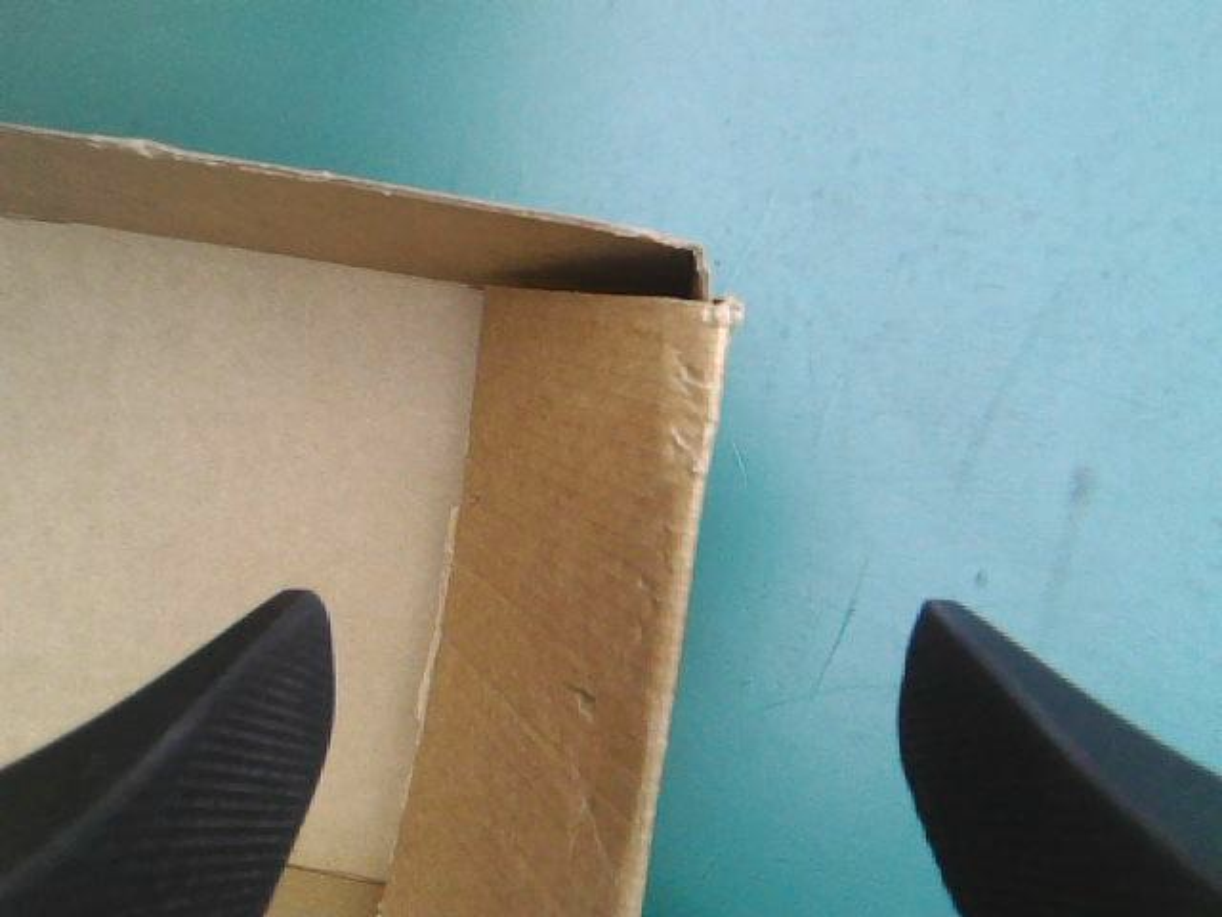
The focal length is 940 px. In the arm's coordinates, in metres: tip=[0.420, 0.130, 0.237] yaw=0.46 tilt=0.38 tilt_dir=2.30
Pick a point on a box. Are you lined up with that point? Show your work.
Box: at (422, 409)
Spot straight below the gripper: (663, 534)
Error right in the image ≈ -0.067 m
Error up in the image ≈ 0.033 m
Image right, in the arm's axes = (cos(yaw), sin(yaw)) = (cos(0.46), sin(0.46)) = (0.896, 0.444)
Image up, in the arm's axes = (-sin(yaw), cos(yaw)) = (-0.444, 0.896)
Move = error right · image right + error up · image up = -0.067 · (0.896, 0.444) + 0.033 · (-0.444, 0.896) = (-0.075, 0.000) m
Goal = tip + move = (0.420, 0.130) + (-0.075, 0.000) = (0.345, 0.130) m
Length of the move = √((-0.075)² + 0.000²) = 0.075 m
Lined up (within 0.02 m)? 0.075 ≥ 0.02, so no
